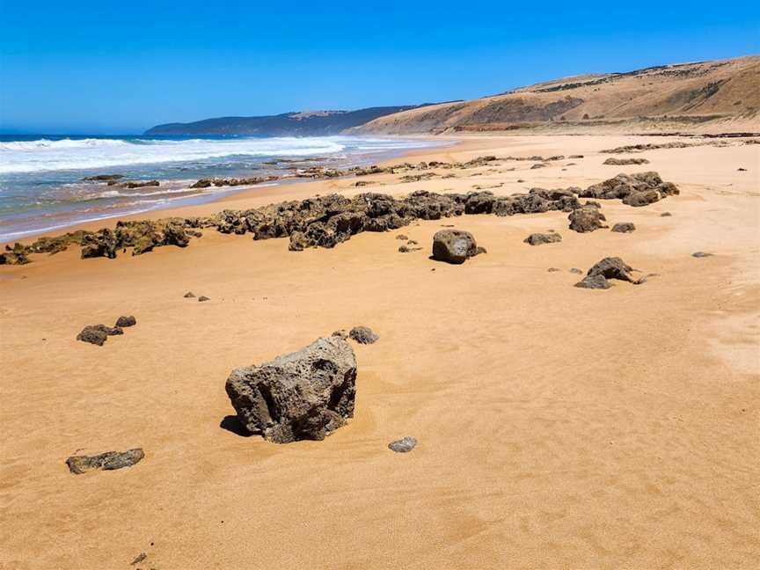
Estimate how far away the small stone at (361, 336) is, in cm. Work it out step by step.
Edge pixels: (348, 331), (378, 339)
Actual size ≈ 38.3 cm
Size in the image = sqrt((378 - 348)^2 + (339 - 331)^2) = 31 px
Focal length ≈ 550 px
Depth = focal length * actual size / size in the image = 550 * 38.3 / 31 = 679.5 cm
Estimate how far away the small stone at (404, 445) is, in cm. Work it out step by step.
Edge pixels: (388, 449), (416, 439)
Actual size ≈ 23.5 cm
Size in the image = sqrt((416 - 388)^2 + (449 - 439)^2) = 30 px
Depth = focal length * actual size / size in the image = 550 * 23.5 / 30 = 430.8 cm
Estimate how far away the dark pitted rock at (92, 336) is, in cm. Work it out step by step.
Edge pixels: (76, 336), (108, 336)
Actual size ≈ 38.8 cm
Size in the image = 108 - 76 = 32 px
Depth = focal length * actual size / size in the image = 550 * 38.8 / 32 = 666.9 cm
